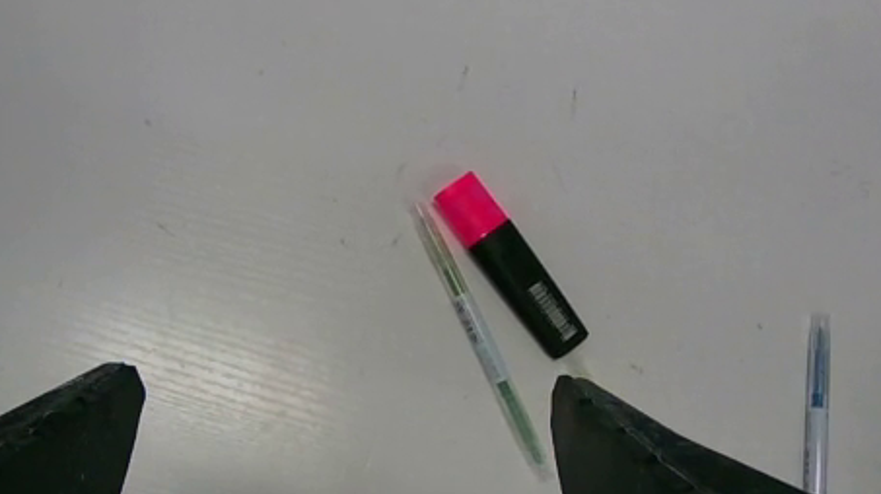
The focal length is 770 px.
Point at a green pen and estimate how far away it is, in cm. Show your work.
Location: (438, 251)
Edge pixels: (416, 205), (542, 468)
Span in the image = sqrt((542 - 416)**2 + (468 - 205)**2) = 292 px
Actual span ~ 14.7 cm
Distance from the camera = focal length * actual span / span in the image = 770 * 14.7 / 292 = 38.8 cm
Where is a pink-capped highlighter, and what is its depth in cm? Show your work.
Location: (481, 226)
Edge pixels: (450, 185), (573, 349)
Span in the image = sqrt((573 - 450)**2 + (349 - 185)**2) = 205 px
Actual span ~ 10.3 cm
Distance from the camera = focal length * actual span / span in the image = 770 * 10.3 / 205 = 38.7 cm
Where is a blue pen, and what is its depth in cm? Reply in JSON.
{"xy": [819, 333], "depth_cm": 41.7}
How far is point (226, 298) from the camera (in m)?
0.374
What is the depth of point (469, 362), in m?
0.385
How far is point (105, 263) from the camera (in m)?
0.370
